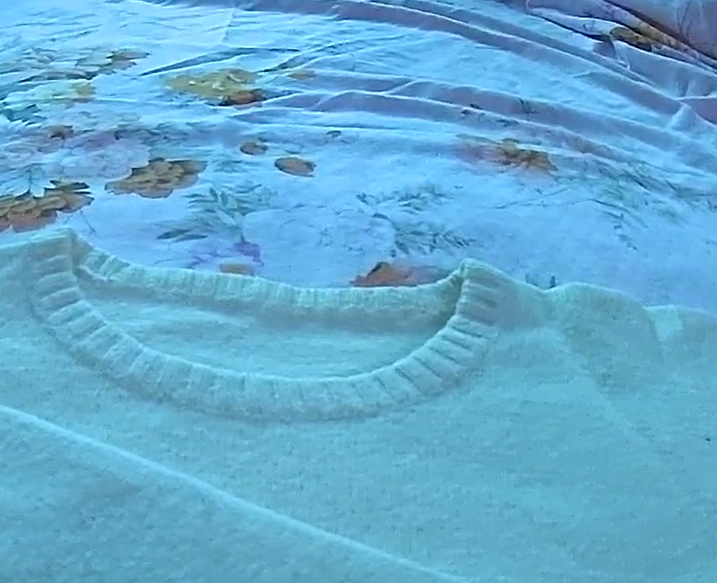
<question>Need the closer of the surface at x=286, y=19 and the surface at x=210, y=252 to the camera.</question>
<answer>The surface at x=210, y=252 is closer.</answer>
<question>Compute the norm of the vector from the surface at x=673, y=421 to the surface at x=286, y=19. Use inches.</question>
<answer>roughly 21.2 inches</answer>
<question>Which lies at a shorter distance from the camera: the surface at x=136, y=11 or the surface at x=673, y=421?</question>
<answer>The surface at x=673, y=421 is closer.</answer>
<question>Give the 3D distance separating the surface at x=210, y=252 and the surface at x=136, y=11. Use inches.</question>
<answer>I get 19.7 inches.</answer>
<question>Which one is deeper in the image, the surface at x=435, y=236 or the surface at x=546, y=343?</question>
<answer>The farther one is the surface at x=435, y=236.</answer>
